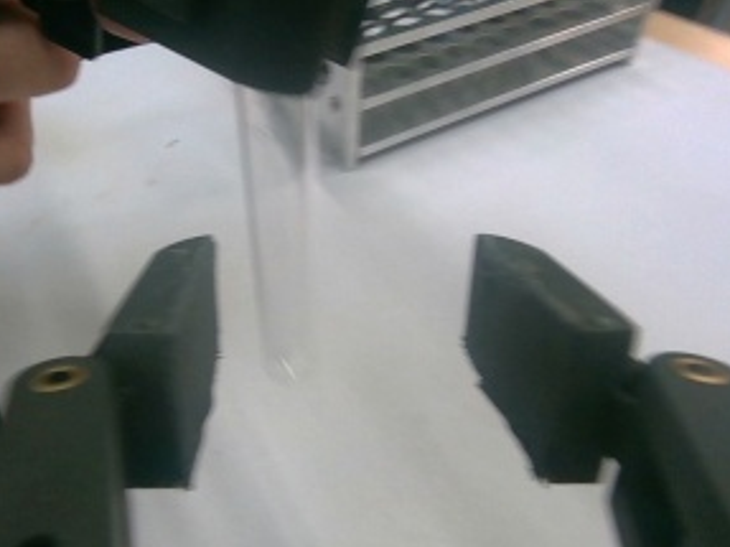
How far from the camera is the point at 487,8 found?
312mm

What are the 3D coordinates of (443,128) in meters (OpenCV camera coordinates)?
(0.048, -0.091, 0.355)

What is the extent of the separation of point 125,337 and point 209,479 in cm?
13.9

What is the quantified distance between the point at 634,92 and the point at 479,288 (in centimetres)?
35.0

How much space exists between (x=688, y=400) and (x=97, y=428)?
0.070 metres

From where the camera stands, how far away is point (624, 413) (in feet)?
0.263

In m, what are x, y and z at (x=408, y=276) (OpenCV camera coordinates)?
(0.020, 0.001, 0.266)

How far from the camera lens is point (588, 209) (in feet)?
1.001

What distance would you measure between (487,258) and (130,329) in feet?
0.207

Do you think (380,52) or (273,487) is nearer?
(273,487)

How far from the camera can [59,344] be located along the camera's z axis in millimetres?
228

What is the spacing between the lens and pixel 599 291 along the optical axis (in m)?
0.265

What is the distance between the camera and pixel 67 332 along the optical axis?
0.766ft

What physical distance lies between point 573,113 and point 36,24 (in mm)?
320

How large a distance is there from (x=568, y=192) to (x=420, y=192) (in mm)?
80

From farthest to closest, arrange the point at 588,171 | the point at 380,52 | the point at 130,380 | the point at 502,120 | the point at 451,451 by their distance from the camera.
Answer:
the point at 502,120 > the point at 588,171 > the point at 380,52 > the point at 451,451 > the point at 130,380

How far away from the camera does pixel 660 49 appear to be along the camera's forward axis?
0.442 meters

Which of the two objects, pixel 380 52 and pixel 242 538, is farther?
pixel 380 52

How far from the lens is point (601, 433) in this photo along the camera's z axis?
0.085 metres

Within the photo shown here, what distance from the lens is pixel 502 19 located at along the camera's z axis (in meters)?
0.341

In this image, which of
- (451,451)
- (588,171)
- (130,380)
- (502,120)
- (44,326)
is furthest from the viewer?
(502,120)

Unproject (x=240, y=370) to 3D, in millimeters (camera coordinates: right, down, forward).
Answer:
(-52, 40, 224)
